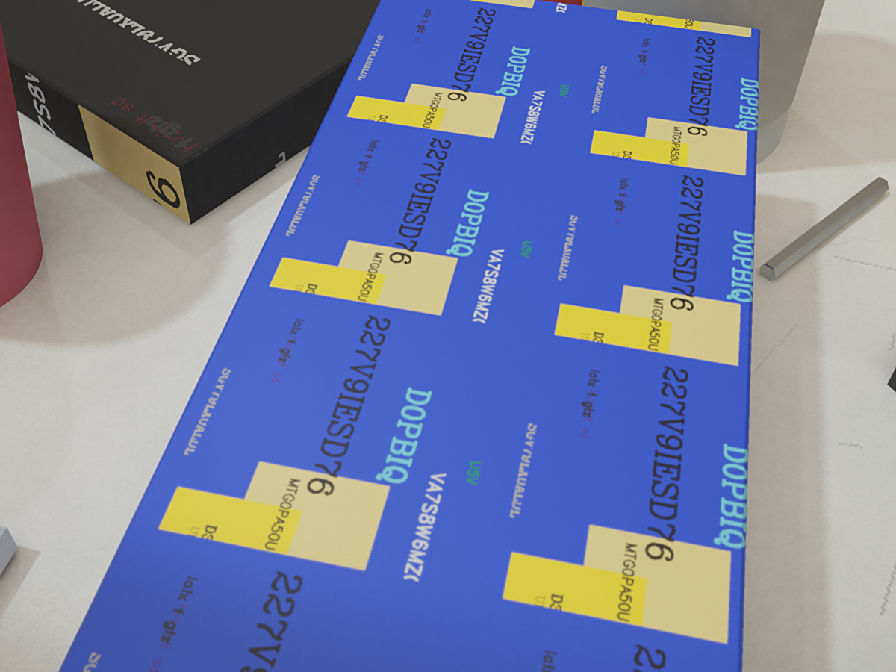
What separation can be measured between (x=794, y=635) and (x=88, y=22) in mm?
262

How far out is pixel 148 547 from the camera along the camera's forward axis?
16.2 cm

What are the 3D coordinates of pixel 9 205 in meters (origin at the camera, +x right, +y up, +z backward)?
(-0.107, 0.032, -0.260)

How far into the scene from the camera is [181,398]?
0.842 ft

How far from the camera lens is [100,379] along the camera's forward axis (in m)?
0.260

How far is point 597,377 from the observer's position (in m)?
0.186

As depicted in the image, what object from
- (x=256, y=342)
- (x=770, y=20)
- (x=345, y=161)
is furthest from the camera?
(x=770, y=20)

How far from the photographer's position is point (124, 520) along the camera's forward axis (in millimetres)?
234

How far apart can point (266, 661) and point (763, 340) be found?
16.9 cm

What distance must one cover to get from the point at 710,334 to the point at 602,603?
5.9 centimetres

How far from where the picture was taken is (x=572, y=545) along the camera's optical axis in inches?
6.44

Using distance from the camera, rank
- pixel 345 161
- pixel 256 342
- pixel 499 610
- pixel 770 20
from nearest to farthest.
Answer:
pixel 499 610
pixel 256 342
pixel 345 161
pixel 770 20

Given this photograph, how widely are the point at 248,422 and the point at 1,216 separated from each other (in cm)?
11.8

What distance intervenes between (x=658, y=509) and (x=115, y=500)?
0.418 feet

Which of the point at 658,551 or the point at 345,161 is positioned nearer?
the point at 658,551

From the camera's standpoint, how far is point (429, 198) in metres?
0.217

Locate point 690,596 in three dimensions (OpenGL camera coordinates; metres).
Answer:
(0.036, -0.039, -0.158)

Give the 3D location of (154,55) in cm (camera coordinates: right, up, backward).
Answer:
(-8.6, 8.3, -31.5)

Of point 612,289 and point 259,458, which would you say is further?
point 612,289

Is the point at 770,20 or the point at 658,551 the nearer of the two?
the point at 658,551

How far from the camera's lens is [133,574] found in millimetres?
159

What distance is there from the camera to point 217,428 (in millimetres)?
177

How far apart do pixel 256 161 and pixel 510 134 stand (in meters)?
0.101
